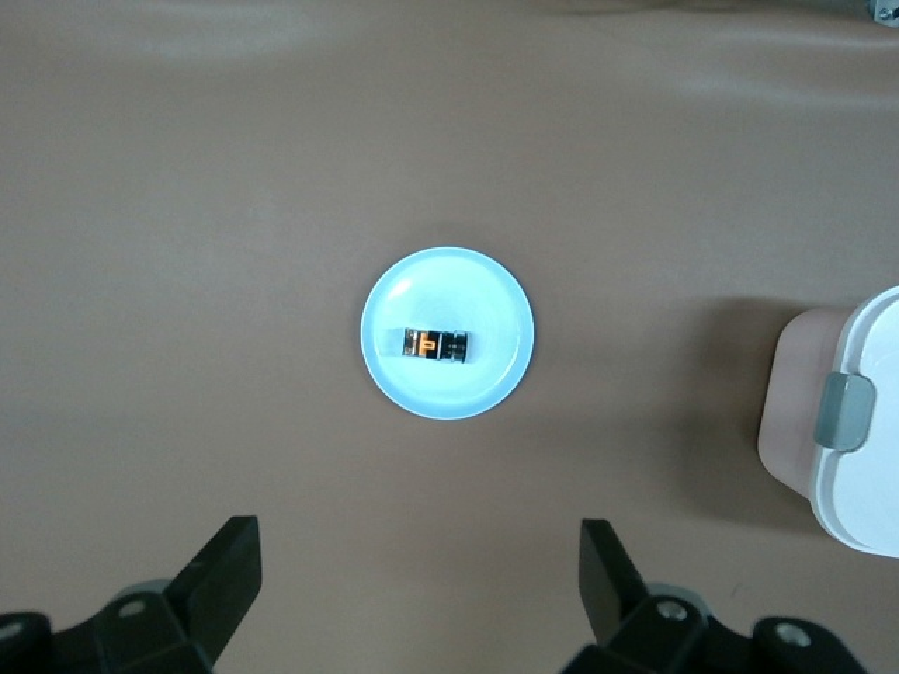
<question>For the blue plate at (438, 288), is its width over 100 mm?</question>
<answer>Yes.</answer>
